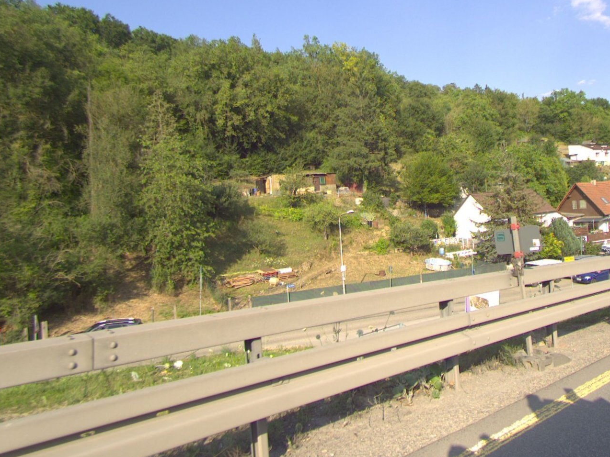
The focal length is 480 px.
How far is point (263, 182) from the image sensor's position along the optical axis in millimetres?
64506

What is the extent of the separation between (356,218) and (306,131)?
2387 centimetres

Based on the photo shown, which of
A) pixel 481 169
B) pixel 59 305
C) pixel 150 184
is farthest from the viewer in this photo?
pixel 481 169

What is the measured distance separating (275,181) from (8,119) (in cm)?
3095

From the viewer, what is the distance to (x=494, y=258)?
53.7m

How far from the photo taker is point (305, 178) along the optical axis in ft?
195

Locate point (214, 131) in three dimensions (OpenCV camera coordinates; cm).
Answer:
(-1382, -1436, 7392)

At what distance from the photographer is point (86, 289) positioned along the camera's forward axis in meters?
34.0

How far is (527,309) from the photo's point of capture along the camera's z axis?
3205 centimetres

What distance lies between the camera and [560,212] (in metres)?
58.9

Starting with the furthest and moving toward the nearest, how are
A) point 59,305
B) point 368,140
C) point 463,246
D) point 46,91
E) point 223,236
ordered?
point 368,140 → point 463,246 → point 223,236 → point 46,91 → point 59,305

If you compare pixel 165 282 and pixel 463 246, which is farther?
pixel 463 246

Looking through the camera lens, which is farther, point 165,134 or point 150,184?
point 165,134

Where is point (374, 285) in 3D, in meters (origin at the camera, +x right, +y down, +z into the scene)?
(5.62, 4.45, 38.39)

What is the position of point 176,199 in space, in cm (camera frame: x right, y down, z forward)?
(-974, -216, 3685)

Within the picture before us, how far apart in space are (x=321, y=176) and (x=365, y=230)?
43.6 ft

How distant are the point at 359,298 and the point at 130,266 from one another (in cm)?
1929

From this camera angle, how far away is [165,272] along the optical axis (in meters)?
37.9

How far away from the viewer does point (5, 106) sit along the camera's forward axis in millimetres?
37526

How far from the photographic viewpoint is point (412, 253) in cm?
5294

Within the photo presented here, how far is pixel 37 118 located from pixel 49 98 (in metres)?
1.97

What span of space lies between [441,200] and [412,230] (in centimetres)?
1318

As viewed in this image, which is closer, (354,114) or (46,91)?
(46,91)
